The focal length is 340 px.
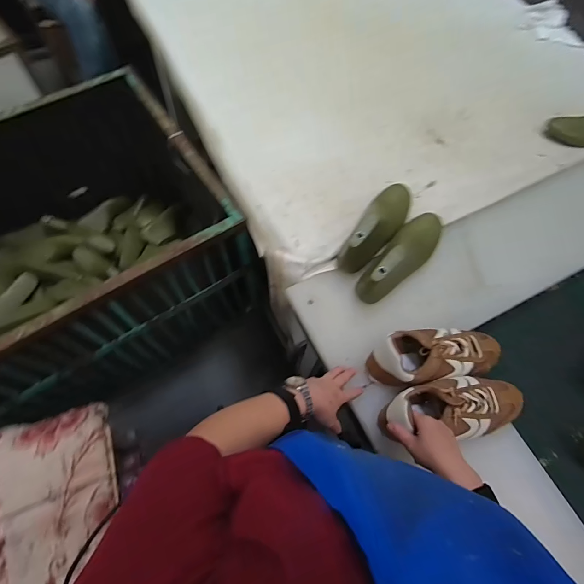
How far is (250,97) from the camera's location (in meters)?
0.92

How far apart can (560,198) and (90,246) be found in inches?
57.85

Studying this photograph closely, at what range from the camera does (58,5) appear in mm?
1478

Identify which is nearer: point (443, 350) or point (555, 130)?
point (443, 350)

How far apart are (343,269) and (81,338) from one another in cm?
63.8

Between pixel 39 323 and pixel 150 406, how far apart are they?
1.709ft

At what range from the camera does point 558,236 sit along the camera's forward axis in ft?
3.35

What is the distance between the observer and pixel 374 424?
591 mm

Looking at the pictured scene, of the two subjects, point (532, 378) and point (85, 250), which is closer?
point (532, 378)

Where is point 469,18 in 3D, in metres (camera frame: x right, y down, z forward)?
(0.605, -0.936, 1.157)

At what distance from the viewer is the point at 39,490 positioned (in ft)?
2.13

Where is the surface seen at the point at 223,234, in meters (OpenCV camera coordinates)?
(-0.162, -0.136, 0.798)

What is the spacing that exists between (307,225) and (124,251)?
752mm

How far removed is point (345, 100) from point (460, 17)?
612 mm

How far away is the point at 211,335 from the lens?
1.17m

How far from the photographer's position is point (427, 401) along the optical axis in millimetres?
579

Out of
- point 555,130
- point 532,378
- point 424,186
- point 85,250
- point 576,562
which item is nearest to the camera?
point 576,562

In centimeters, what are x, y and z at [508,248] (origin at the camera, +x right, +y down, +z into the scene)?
(73.9, -14.8, 115.5)

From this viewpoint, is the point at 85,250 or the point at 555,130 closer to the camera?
the point at 555,130

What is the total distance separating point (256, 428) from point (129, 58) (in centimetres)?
188.6

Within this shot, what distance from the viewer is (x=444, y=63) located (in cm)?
116.9

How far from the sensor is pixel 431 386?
554 mm

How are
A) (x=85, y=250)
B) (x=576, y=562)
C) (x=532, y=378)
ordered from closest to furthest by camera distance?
(x=576, y=562)
(x=532, y=378)
(x=85, y=250)
